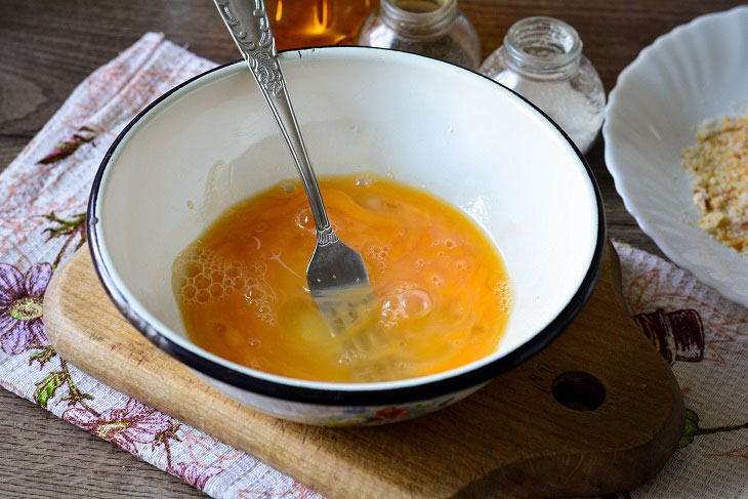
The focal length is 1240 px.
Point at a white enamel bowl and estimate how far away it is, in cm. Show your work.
Pixel: (350, 137)
Edges: (92, 199), (600, 207)
Span in the image = sqrt((600 - 92)**2 + (207 - 199)**2) = 508 px
Real span ~ 17.8 cm
Distance from the camera = focal length * real span / span in the image = 1240 * 17.8 / 508 = 43.4 cm
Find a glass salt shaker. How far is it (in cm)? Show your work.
Pixel: (551, 75)
Edges: (509, 28), (598, 130)
Span in the image = sqrt((598 - 509)**2 + (130 - 28)**2) = 135 px
Real span ~ 5.6 cm
Distance from the camera = focal length * real span / span in the image = 1240 * 5.6 / 135 = 51.4 cm
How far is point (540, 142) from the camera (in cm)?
42.5
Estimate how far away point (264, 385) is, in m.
0.345
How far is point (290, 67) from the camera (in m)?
0.445
